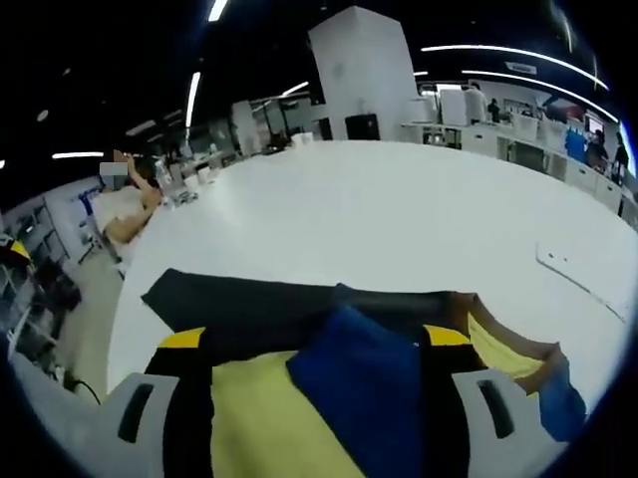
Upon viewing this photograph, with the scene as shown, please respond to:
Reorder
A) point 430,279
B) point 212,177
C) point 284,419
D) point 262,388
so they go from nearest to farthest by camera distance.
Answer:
point 284,419, point 262,388, point 430,279, point 212,177

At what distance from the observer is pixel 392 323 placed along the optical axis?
0.553ft

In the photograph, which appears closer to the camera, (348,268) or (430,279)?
(430,279)

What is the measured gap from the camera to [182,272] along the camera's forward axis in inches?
12.34

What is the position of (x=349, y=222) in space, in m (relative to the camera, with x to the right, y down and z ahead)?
(0.056, -0.028, 0.345)

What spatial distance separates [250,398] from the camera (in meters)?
0.132

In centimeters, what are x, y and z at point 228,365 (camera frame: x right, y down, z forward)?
(-8.0, 11.7, 15.8)

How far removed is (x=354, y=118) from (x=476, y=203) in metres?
2.394

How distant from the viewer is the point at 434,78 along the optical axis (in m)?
3.719

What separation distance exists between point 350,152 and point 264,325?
0.799m

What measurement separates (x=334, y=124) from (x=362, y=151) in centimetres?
247.9

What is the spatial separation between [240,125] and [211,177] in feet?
15.420

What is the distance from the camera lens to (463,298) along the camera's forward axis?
160 mm

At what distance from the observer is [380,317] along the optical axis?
0.579 feet

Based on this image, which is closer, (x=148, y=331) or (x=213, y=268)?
(x=148, y=331)

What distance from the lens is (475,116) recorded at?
260.2cm

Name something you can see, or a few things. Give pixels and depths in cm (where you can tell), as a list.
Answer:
- template [249, 304]: 23.0 cm
- thin cable [564, 275]
- blue sleeve [354, 378]: 13.4 cm
- seated person [125, 203]
- yellow cloth [265, 418]
- brown collar [508, 349]

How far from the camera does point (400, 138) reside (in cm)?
239.3
